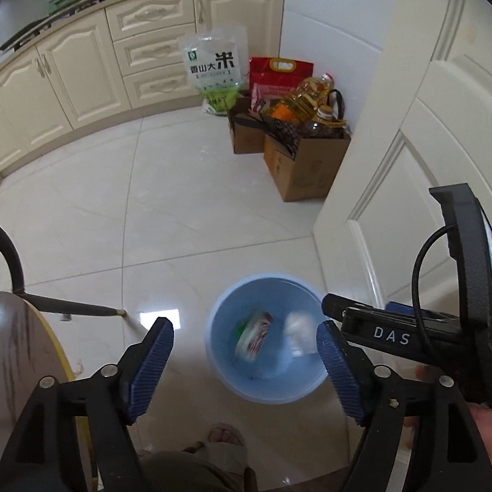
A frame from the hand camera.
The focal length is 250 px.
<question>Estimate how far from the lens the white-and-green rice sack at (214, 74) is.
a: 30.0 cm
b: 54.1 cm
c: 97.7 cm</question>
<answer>c</answer>
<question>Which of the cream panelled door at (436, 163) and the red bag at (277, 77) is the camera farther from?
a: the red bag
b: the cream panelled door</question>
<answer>a</answer>
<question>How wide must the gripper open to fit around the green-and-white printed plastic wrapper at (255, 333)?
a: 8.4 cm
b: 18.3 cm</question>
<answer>a</answer>
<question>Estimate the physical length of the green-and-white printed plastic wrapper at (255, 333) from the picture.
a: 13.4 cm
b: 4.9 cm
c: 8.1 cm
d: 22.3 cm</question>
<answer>a</answer>
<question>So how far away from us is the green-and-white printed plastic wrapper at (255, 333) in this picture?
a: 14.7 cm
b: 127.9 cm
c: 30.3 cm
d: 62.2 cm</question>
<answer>d</answer>
